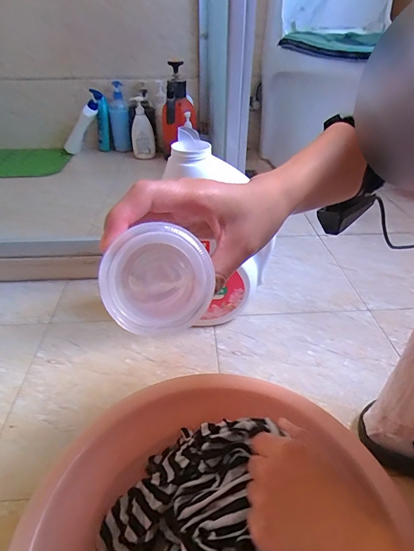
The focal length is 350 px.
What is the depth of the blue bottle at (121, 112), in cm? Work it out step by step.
Edges: (115, 80), (123, 153)
Real size ≈ 30.4 cm
Apparent size = √((123 − 115)² + (153 − 80)²) = 73 px
Depth = focal length × real size / apparent size = 350 × 30.4 / 73 = 145.8 cm
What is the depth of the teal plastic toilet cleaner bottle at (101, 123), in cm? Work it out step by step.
Edges: (97, 90), (107, 151)
Real size ≈ 25.5 cm
Apparent size = √((107 − 97)² + (151 − 90)²) = 62 px
Depth = focal length × real size / apparent size = 350 × 25.5 / 62 = 144.0 cm
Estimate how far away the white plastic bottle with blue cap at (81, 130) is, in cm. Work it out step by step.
Edges: (95, 101), (69, 154)
Real size ≈ 24.0 cm
Apparent size = √((95 − 69)² + (154 − 101)²) = 59 px
Depth = focal length × real size / apparent size = 350 × 24.0 / 59 = 142.4 cm
